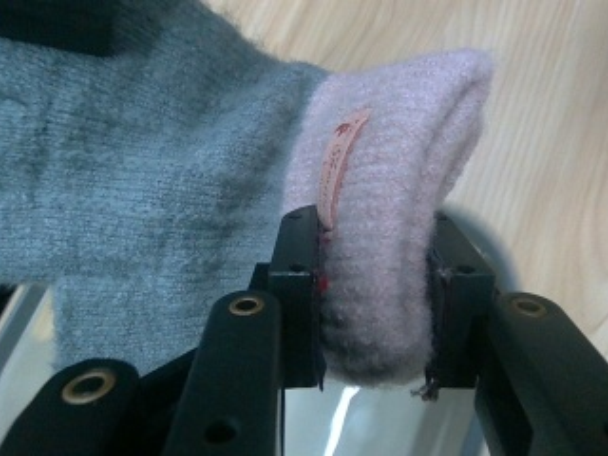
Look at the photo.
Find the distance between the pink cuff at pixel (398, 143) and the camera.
9.2 centimeters
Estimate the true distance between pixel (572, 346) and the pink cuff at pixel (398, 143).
5.3 centimeters
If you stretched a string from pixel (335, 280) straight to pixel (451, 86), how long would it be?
5.4 centimeters
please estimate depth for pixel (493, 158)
23.3 centimeters
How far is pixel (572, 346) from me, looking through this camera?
6.0 centimeters
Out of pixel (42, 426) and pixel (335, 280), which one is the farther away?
Pixel (335, 280)
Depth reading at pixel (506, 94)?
24.3 centimeters
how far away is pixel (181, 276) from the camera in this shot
12.8 centimeters
